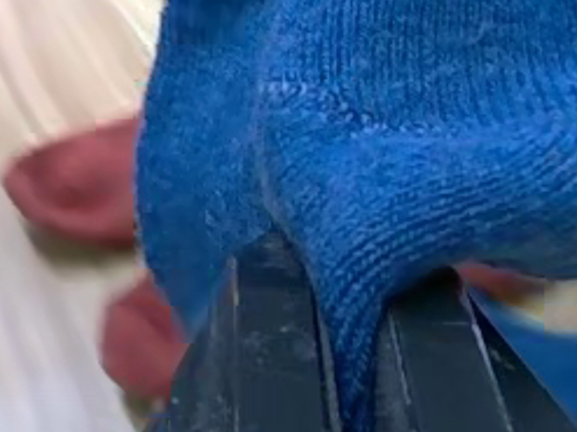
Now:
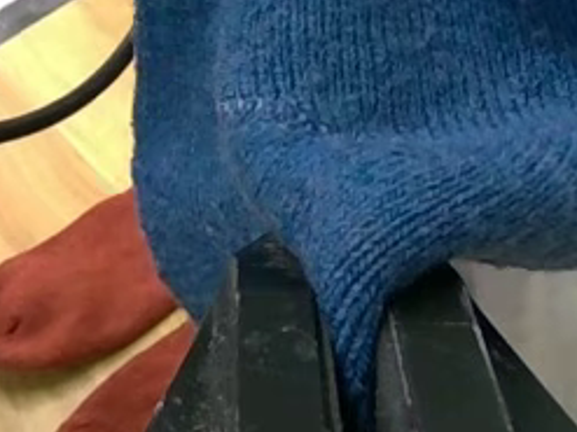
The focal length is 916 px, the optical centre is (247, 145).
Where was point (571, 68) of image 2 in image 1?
moved
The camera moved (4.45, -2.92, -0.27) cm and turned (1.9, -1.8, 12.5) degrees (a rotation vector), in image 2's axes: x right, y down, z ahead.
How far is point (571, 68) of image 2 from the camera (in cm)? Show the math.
Same point in image 1: it moved, so can't triangulate
Estimated depth ≈ 8.6 cm
